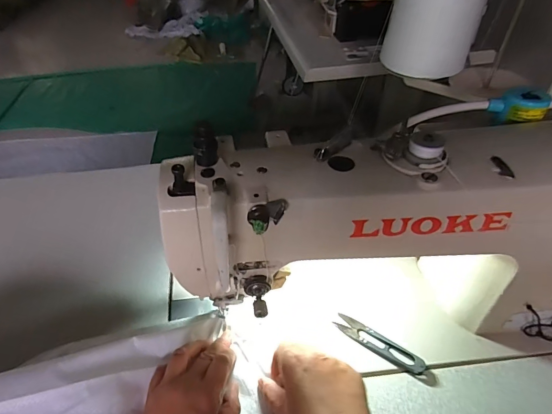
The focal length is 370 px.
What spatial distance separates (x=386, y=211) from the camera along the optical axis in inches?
11.58

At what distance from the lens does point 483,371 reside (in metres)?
0.413

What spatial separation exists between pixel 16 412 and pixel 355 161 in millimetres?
347

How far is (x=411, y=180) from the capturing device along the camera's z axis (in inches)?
11.57

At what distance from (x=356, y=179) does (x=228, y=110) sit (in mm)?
2115

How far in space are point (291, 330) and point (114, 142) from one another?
208.7 centimetres

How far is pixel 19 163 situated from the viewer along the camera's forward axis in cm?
202.3

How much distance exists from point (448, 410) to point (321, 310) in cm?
15.6

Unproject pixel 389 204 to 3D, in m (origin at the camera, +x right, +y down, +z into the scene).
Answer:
(0.085, -0.002, 0.291)

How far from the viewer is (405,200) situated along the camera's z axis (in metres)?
0.291

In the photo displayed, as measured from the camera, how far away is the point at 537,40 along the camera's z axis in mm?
993

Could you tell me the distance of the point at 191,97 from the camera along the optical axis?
237.7 cm

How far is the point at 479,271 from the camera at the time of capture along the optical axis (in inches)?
16.00

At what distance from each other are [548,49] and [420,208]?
0.952 metres

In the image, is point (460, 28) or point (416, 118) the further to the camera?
point (460, 28)

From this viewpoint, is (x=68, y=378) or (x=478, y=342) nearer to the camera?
(x=68, y=378)

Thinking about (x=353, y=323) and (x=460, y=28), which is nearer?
(x=353, y=323)

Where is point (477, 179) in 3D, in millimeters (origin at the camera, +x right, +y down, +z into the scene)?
(153, -21, 299)

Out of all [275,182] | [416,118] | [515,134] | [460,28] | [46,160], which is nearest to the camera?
[275,182]

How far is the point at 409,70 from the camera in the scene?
2.488 feet

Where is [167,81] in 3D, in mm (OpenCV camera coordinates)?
(-791, -912, 2609)

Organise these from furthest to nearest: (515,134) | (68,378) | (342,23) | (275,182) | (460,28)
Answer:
(342,23), (460,28), (515,134), (68,378), (275,182)

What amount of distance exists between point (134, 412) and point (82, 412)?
1.89 inches
